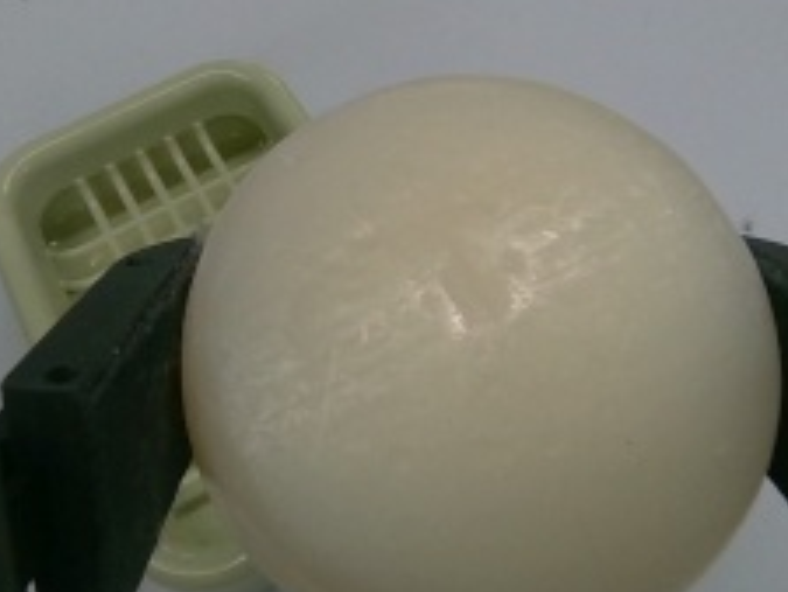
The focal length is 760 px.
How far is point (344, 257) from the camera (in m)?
0.077
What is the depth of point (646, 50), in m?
0.253
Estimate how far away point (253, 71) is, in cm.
20.8
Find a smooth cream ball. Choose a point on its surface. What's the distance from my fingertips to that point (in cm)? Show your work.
Where the fingertips would meet: at (446, 292), depth ~ 11.4 cm
Smooth cream ball: at (481, 373), depth ~ 7.2 cm
Forward = object depth - fingertip depth = 7.2 - 11.4 = -4.2 cm
Right of the fingertips ~ 0.0 cm
Down from the fingertips ~ 0.5 cm
Distance = sqrt(forward**2 + right**2 + down**2) = sqrt((-4.2)**2 + 0.0**2 + 0.5**2) = 4.2 cm
